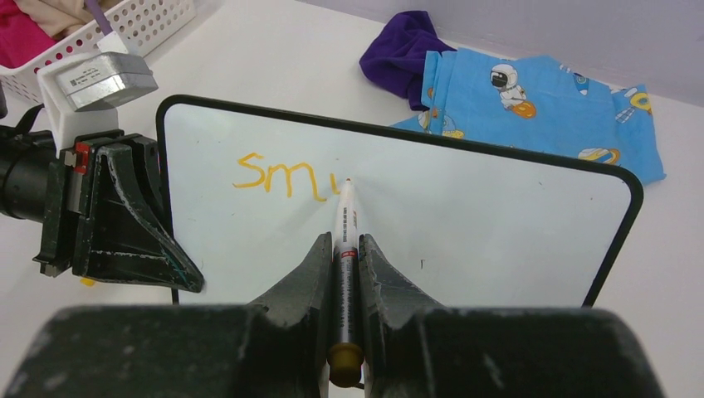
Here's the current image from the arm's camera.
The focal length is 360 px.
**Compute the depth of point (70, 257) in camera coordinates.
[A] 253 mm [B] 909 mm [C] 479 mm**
A

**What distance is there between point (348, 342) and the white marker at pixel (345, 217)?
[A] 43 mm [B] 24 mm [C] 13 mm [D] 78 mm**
D

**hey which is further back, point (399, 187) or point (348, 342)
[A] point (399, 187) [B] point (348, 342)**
A

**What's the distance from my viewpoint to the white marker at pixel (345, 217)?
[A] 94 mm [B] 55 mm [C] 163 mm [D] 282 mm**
C

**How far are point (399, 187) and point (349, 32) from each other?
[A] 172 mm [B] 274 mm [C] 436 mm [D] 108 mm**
C

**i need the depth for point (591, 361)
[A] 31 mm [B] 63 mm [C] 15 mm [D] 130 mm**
A

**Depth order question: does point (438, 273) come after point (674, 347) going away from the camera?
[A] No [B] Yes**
A

